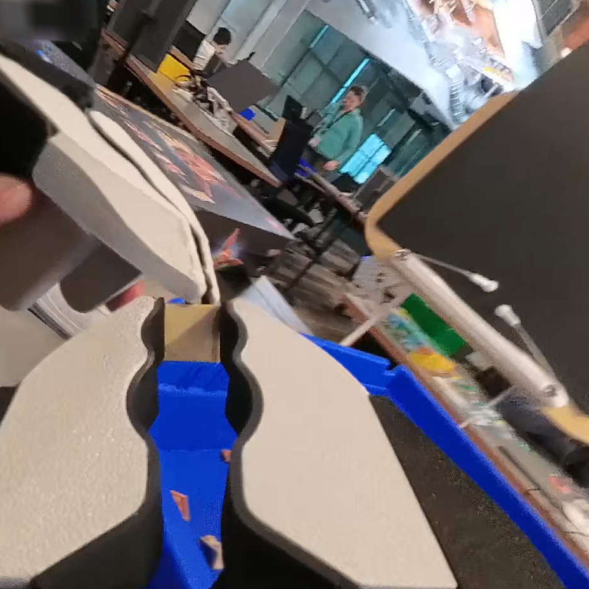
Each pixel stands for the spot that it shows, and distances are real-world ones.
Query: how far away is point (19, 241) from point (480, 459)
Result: 370 millimetres
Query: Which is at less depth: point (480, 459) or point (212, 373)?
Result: point (212, 373)
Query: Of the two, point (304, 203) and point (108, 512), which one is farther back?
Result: point (304, 203)
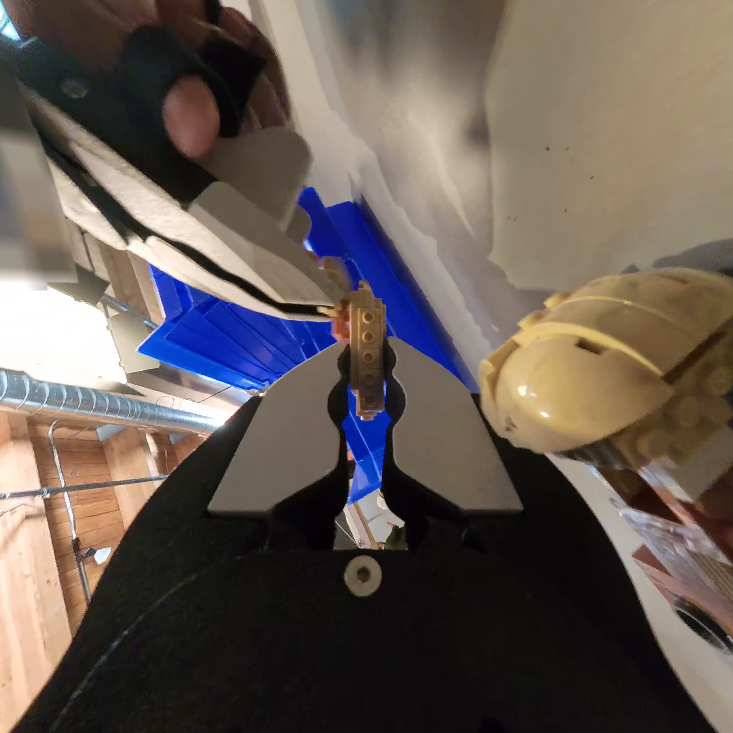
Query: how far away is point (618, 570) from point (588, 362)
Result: 38 millimetres
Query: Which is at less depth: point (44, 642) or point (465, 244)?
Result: point (465, 244)
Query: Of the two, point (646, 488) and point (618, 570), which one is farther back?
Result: point (646, 488)
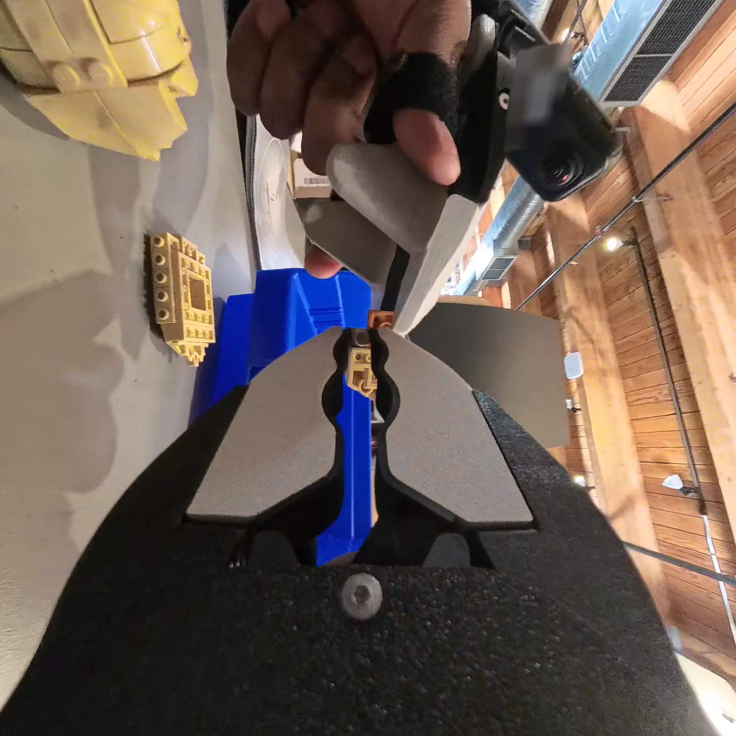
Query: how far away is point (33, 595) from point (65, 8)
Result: 151 millimetres
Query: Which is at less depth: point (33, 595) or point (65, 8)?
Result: point (65, 8)
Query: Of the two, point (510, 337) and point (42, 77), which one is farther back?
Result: point (510, 337)
